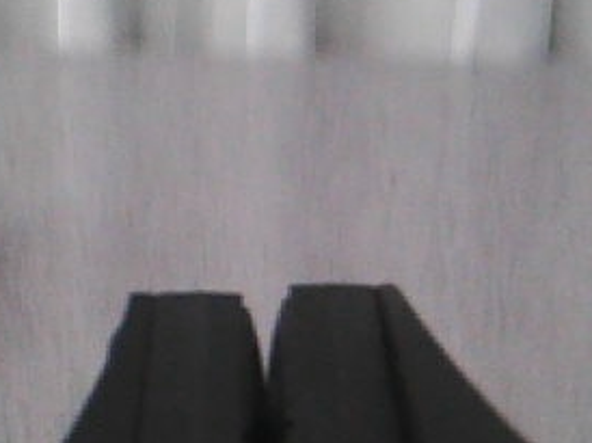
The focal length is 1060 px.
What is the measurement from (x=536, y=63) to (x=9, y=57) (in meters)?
0.35

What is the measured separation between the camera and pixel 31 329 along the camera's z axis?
392mm

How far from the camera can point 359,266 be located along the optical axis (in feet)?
1.46

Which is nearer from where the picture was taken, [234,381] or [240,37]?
[234,381]

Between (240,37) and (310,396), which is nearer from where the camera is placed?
(310,396)

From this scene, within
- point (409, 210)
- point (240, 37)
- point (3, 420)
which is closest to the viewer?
point (3, 420)

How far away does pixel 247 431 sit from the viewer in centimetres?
8.7

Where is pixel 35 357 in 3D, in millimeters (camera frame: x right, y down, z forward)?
(-91, 47, 376)

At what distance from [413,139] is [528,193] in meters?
0.08

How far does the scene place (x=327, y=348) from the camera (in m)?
0.10

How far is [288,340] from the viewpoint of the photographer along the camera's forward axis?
0.328 feet

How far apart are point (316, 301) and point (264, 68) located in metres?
0.60

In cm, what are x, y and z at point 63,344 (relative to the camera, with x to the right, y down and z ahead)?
(-8.3, 4.3, 38.4)

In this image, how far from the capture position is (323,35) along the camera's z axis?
0.73m

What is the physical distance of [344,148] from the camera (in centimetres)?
56.3

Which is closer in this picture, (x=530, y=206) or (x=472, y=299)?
(x=472, y=299)

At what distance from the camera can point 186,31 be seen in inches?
28.76

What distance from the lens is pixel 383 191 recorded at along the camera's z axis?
515 millimetres

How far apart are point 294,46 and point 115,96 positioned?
0.486 ft

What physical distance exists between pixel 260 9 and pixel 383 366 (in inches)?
25.05

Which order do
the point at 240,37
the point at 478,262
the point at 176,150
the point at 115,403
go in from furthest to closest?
the point at 240,37
the point at 176,150
the point at 478,262
the point at 115,403

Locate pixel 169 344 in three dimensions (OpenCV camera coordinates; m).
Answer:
(-0.011, 0.011, 0.097)

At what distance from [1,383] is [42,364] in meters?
0.02
